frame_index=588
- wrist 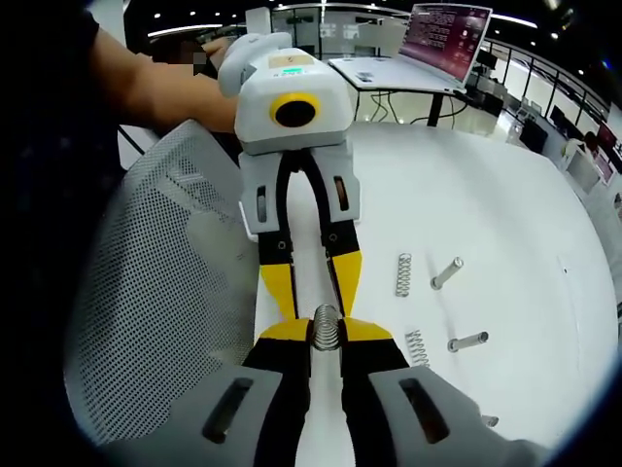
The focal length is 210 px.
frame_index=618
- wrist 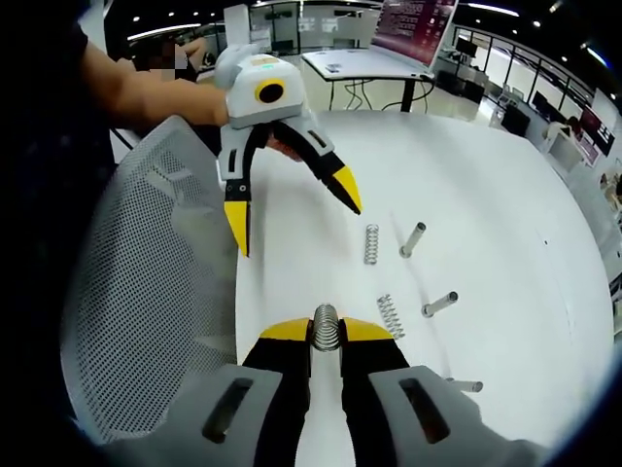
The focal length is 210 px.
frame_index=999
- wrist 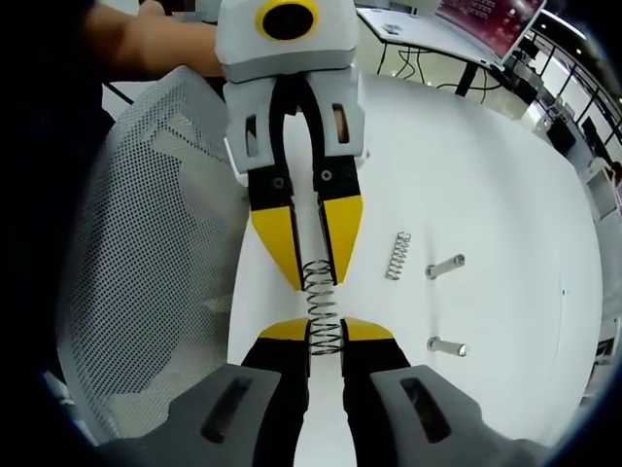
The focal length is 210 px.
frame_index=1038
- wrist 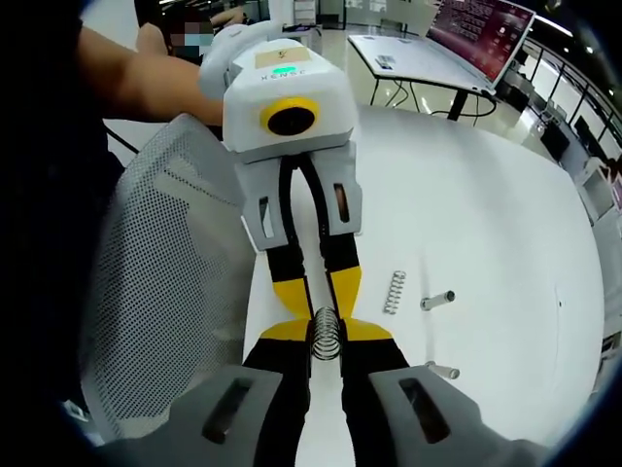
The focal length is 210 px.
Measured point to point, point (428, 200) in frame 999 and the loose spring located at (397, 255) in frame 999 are 9 cm apart.
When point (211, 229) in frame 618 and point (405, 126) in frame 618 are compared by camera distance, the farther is point (405, 126) in frame 618.
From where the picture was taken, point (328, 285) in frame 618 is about 22 cm away.
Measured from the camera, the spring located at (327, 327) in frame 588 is 12 cm away.
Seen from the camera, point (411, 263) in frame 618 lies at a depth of 23 cm.
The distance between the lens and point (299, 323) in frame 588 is 11 cm.
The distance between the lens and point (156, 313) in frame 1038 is 16 cm.
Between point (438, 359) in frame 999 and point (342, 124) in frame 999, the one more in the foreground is point (342, 124) in frame 999.
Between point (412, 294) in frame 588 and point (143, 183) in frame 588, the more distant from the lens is point (412, 294) in frame 588.
